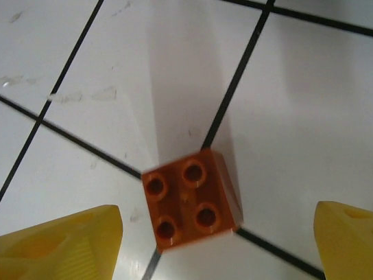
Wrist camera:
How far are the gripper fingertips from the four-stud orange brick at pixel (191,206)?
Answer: 11 millimetres
